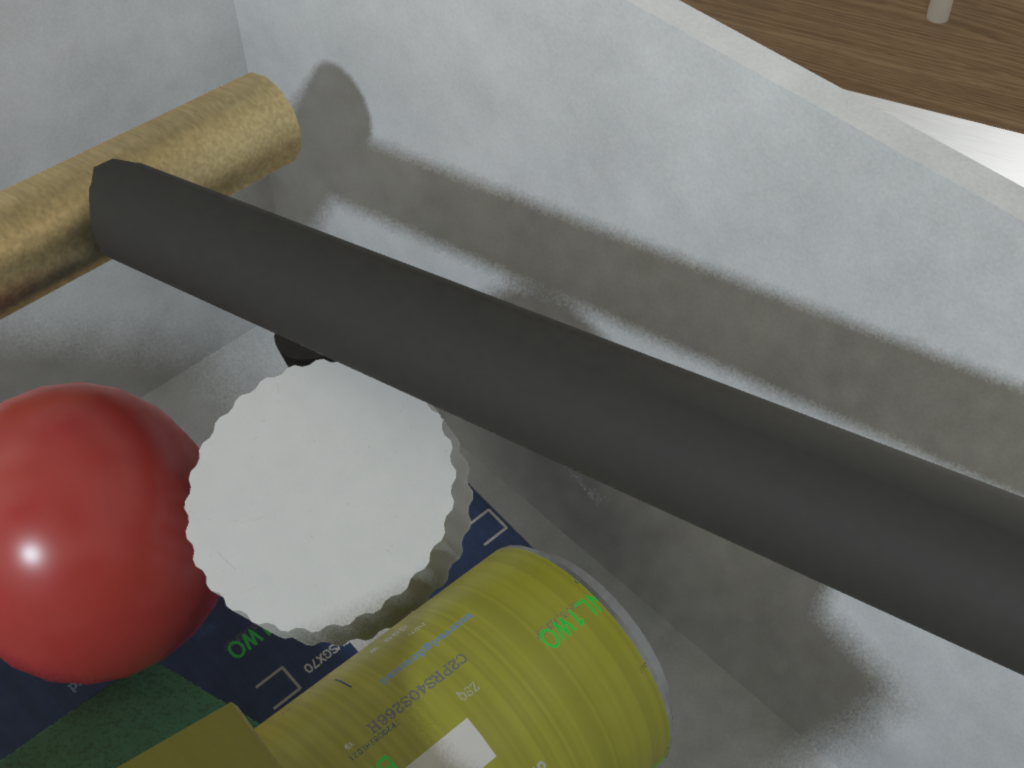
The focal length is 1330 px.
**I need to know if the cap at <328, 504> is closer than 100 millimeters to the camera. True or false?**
False.

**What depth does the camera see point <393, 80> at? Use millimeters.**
378 millimeters.

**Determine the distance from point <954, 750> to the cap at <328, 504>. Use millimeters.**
183 millimeters.

